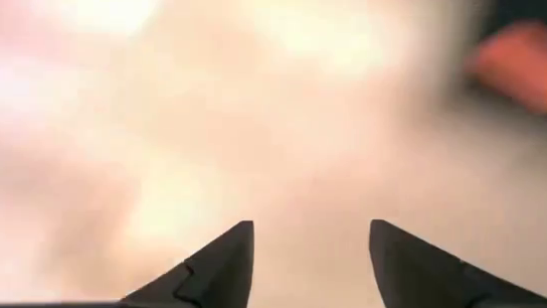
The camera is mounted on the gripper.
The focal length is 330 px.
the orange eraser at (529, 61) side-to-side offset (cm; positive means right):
13.3
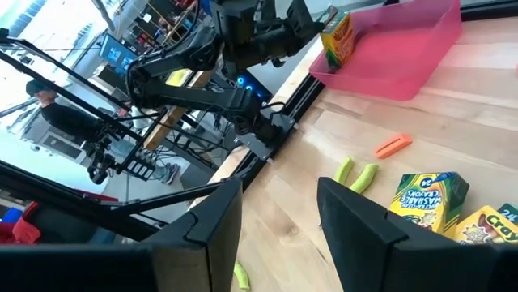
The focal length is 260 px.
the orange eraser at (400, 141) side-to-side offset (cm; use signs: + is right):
21.5
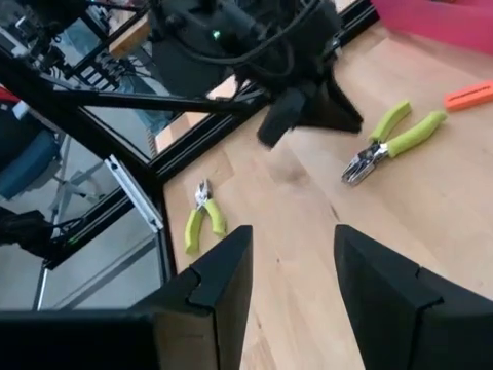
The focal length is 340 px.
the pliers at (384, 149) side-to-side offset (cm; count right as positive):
12.9
